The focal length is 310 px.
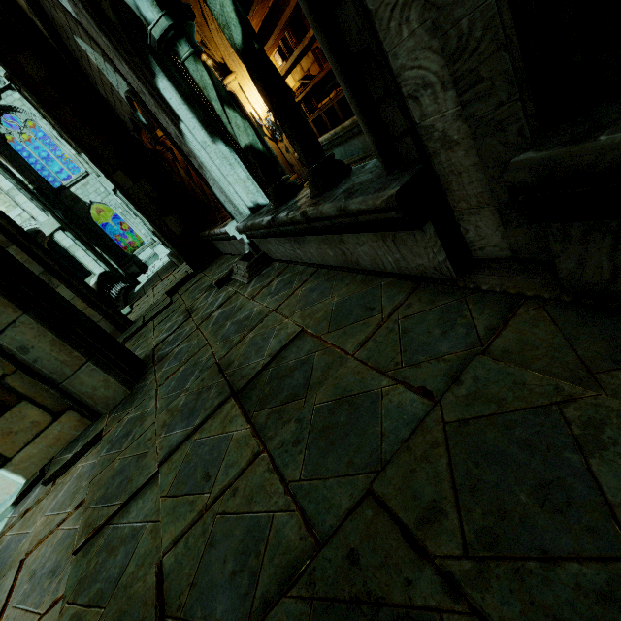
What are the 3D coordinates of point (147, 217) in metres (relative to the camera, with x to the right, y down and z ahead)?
(-4.02, -2.28, 7.64)

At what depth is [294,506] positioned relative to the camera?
1519 millimetres

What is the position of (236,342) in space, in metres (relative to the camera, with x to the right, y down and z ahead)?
(-0.81, 0.34, 3.38)

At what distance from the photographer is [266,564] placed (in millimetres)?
1385

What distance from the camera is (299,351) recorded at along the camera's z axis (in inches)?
101

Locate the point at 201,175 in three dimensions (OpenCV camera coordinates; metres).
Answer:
(-1.70, -2.10, 4.83)

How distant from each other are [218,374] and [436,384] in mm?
2118

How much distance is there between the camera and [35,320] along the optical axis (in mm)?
3666

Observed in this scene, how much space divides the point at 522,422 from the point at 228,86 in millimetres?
9719

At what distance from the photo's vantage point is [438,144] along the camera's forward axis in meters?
1.50

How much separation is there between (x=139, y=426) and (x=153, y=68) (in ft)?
13.0

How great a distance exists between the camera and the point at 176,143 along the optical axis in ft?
15.1

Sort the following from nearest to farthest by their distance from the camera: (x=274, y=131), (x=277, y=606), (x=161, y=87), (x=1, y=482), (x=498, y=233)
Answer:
(x=277, y=606), (x=498, y=233), (x=161, y=87), (x=1, y=482), (x=274, y=131)

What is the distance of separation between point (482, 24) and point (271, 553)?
224cm

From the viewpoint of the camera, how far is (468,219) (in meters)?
1.69

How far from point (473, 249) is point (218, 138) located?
11.4ft

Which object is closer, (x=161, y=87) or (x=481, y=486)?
(x=481, y=486)

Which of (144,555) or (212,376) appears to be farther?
(212,376)

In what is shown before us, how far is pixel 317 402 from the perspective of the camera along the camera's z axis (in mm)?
1928

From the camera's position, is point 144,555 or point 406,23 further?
point 144,555

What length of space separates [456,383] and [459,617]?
2.61 feet

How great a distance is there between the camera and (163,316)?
689 cm

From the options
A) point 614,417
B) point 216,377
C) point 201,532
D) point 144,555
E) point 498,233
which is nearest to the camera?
point 614,417
